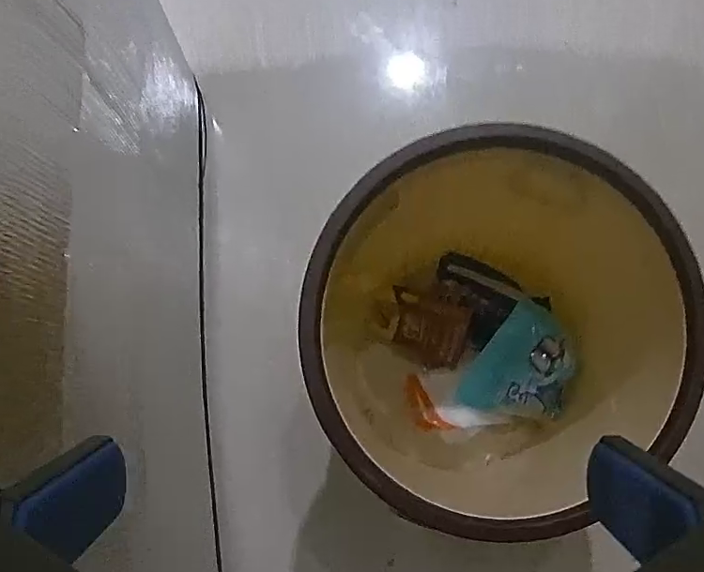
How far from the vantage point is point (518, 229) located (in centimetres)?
52.9

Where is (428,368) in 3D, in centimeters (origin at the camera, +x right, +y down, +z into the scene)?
(6.7, 7.3, 61.4)

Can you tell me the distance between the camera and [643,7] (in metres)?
0.711

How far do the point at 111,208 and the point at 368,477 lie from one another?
0.658 feet

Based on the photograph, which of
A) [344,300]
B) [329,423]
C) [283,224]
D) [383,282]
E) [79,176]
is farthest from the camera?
[283,224]

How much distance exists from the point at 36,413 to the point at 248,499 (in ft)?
1.283

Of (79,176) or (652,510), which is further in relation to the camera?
(79,176)

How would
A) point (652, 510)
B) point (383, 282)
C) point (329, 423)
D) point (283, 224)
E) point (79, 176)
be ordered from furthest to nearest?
point (283, 224), point (383, 282), point (329, 423), point (79, 176), point (652, 510)

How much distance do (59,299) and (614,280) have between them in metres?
0.373

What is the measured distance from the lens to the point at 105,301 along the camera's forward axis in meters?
0.345

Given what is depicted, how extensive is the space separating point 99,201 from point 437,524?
24.7 cm

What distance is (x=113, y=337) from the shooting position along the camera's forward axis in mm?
357

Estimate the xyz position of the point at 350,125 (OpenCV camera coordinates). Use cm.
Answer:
(-0.1, -16.0, 68.5)

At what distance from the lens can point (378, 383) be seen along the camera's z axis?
2.051 ft

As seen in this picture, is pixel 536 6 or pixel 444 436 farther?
pixel 536 6

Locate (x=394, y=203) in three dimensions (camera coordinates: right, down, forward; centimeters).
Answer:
(2.7, -5.3, 44.3)

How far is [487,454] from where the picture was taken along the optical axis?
23.56 inches

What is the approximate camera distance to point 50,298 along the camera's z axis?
0.897ft

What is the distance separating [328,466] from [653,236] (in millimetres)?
356

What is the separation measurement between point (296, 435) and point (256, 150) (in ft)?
0.914

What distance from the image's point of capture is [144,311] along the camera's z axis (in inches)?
16.56

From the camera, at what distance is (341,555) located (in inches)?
23.84

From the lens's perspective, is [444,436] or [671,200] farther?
[671,200]
